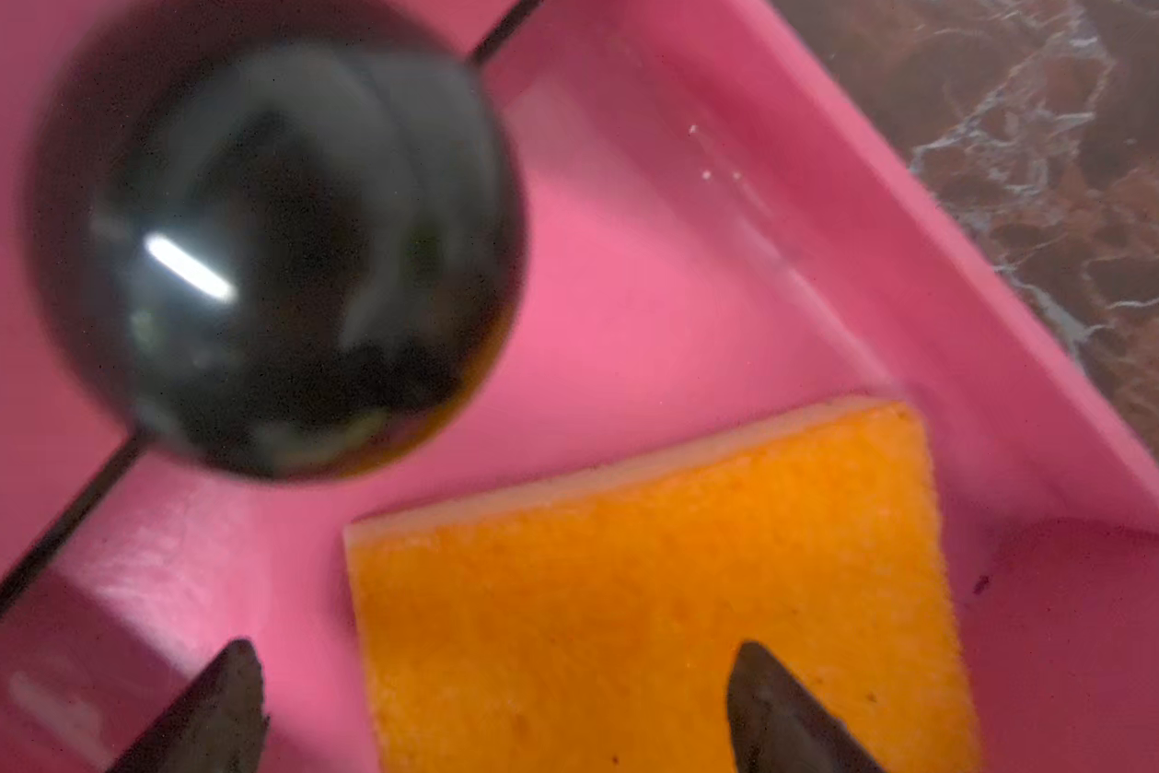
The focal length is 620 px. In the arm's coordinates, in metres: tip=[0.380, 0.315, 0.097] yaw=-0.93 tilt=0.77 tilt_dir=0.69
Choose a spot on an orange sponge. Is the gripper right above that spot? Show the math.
Orange sponge: pixel (560, 606)
Spot straight below the gripper: (495, 654)
Error right in the image: about 0.011 m
Error up in the image: about 0.007 m
Image right, in the arm's axes = (cos(yaw), sin(yaw)) = (cos(-0.93), sin(-0.93)) = (0.598, -0.802)
Image up, in the arm's axes = (-sin(yaw), cos(yaw)) = (0.802, 0.598)
Move = error right * image right + error up * image up = 0.011 * (0.598, -0.802) + 0.007 * (0.802, 0.598) = (0.012, -0.005) m
New position = tip + move = (0.380, 0.315) + (0.012, -0.005) = (0.392, 0.310) m
Length of the move = sqrt(0.012^2 + (-0.005)^2) = 0.013 m
Lined up (within 0.02 m)? 0.013 < 0.02, so yes
